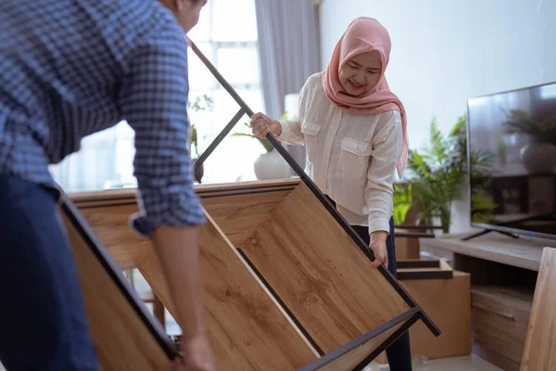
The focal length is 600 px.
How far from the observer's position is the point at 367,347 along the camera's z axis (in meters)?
1.43

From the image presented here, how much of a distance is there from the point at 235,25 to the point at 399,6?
194 cm

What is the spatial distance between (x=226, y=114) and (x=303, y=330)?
366cm

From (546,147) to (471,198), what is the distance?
0.58 m

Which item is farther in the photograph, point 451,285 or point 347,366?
point 451,285

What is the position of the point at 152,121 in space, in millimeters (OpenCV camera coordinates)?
(-159, -80, 756)

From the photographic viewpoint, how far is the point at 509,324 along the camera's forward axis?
92.4 inches

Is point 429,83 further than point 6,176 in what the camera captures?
Yes

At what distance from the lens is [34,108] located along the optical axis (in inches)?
29.2

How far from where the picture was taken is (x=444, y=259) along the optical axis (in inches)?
119

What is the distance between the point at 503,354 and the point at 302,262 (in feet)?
3.76

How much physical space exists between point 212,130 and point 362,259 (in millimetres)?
3625

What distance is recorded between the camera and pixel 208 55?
5.50m

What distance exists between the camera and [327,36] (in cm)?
558

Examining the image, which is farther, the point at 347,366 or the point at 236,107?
the point at 236,107

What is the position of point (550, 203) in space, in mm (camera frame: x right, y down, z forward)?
(1072, 71, 2352)

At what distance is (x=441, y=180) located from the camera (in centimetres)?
325

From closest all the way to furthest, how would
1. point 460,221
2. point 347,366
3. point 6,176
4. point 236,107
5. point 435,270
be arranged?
point 6,176 < point 347,366 < point 435,270 < point 460,221 < point 236,107

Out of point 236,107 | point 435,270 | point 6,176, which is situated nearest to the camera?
point 6,176

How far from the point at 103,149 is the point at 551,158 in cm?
358

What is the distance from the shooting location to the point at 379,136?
1748 millimetres

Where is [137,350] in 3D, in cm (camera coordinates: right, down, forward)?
(-22, 25, 92)

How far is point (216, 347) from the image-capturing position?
1.42 metres
